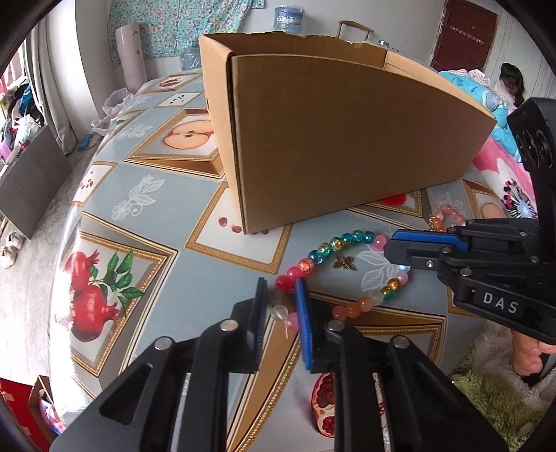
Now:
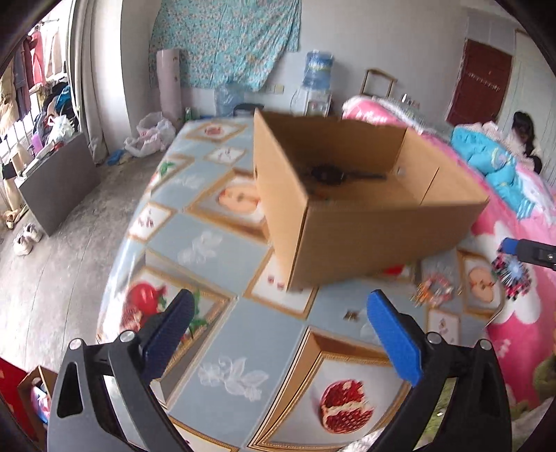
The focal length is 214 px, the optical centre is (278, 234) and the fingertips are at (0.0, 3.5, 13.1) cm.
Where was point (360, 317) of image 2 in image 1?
[357, 264]
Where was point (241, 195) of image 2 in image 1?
[191, 131]
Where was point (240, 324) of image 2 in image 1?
[182, 290]
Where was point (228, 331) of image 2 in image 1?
[167, 300]
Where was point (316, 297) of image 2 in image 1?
[288, 241]
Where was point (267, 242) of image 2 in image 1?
[219, 176]
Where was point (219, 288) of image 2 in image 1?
[156, 242]
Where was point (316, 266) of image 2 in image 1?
[276, 183]
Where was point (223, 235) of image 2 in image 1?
[166, 177]
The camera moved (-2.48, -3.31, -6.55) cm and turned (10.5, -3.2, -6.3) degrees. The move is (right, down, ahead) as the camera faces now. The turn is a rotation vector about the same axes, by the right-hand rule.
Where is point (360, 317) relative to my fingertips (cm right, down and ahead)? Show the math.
Same point in image 1: (357, 264)
Lens distortion: too large to triangulate
Estimated depth ≈ 19.9 cm
Right of the camera ≈ 8.5 cm
Down from the camera ≈ 8.6 cm
From the fingertips = (right, down, depth) - fingertips = (8.5, 8.6, 19.9) - (0.0, 3.5, 13.1) = (8.5, 5.1, 6.8) cm
Between the fingers? no
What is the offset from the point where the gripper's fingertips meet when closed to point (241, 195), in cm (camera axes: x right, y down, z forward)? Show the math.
Same point in image 1: (191, 131)
Lens distortion: too large to triangulate
Estimated depth ≈ 31.2 cm
Right of the camera ≈ -5.5 cm
Down from the camera ≈ -5.8 cm
From the fingertips = (right, down, depth) - fingertips = (-5.5, -5.8, 31.2) - (0.0, 3.5, 13.1) = (-5.5, -9.3, 18.1) cm
Between the fingers? no
